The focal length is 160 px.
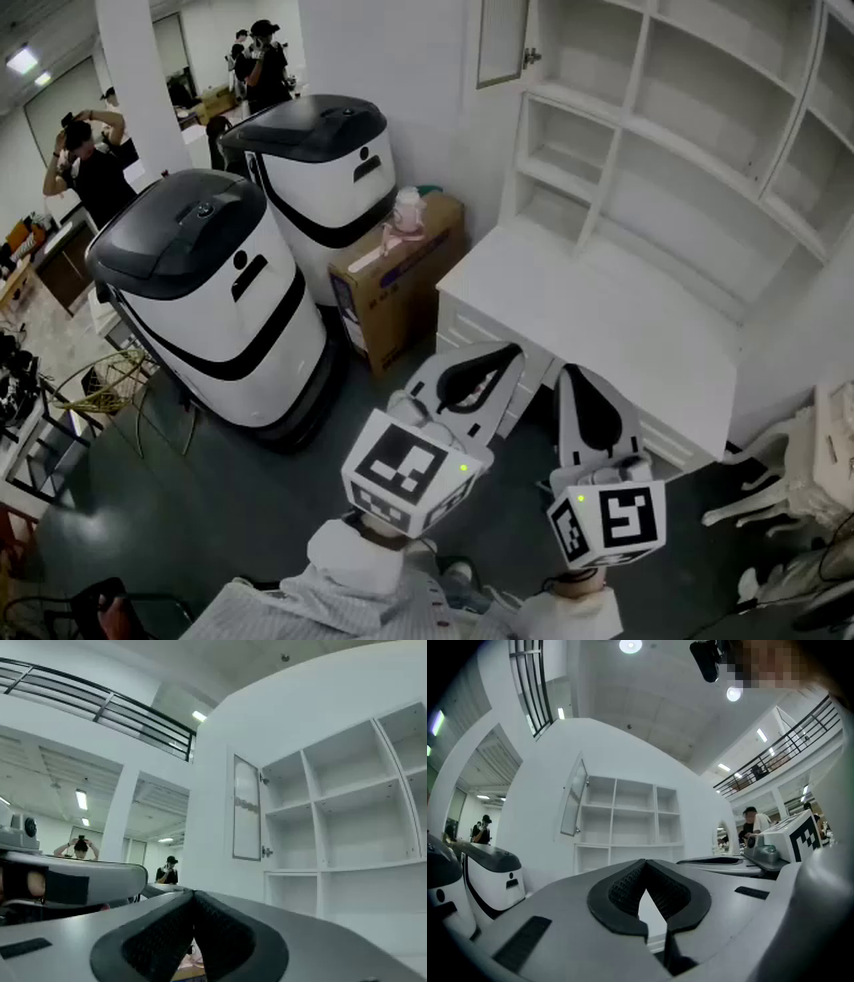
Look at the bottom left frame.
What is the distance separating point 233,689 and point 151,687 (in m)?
2.027

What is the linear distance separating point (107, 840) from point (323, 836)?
177.4 centimetres

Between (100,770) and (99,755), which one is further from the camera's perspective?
(100,770)

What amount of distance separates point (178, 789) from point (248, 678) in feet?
11.066

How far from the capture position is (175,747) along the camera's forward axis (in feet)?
8.051

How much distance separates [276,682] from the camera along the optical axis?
55.36 inches

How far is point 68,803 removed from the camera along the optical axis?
335.6 cm

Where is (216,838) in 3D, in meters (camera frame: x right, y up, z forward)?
(0.028, -0.269, 1.548)

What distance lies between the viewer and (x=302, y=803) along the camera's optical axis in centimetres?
75.4

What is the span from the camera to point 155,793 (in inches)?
107.13

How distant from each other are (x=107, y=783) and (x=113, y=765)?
102.9 cm

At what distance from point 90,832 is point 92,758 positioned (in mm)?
4163

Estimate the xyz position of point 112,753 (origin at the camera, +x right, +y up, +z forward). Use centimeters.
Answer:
(-117.8, 68.7, 165.9)

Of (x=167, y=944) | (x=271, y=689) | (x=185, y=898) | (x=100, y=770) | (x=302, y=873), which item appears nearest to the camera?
(x=167, y=944)

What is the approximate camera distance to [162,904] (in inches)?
3.29

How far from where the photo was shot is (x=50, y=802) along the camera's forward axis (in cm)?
326.2

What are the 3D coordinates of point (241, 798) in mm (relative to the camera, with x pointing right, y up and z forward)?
(144, 65, 817)

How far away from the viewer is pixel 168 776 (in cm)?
206.9

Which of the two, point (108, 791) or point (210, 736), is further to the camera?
point (108, 791)

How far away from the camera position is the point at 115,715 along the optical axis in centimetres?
195.1

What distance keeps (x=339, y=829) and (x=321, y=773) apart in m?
0.360

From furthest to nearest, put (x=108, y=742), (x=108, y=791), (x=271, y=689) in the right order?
(x=108, y=791) → (x=108, y=742) → (x=271, y=689)
